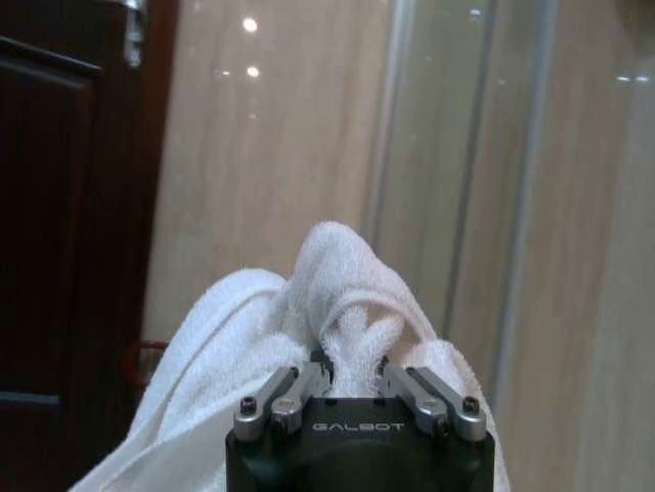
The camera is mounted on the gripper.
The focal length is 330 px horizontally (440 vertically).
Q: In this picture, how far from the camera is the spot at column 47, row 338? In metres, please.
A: 0.838 m.
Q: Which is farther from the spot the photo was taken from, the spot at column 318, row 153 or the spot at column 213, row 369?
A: The spot at column 318, row 153.
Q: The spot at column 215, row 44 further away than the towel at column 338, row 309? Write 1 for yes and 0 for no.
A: 1
